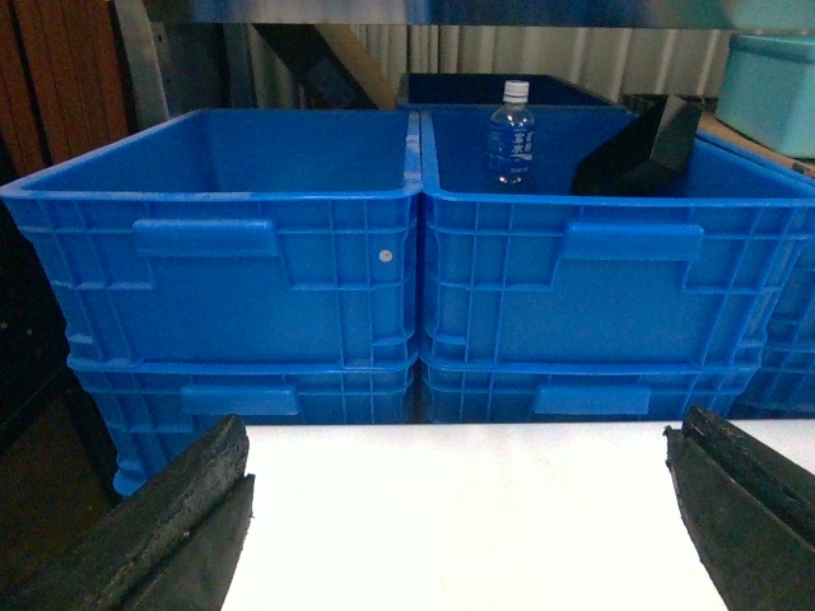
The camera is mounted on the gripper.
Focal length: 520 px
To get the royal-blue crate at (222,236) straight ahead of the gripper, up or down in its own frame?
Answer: Down.
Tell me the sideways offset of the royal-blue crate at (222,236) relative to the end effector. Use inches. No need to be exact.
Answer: Left by 6 inches.
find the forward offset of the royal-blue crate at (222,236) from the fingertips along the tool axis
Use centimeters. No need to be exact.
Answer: Roughly 27 centimeters.
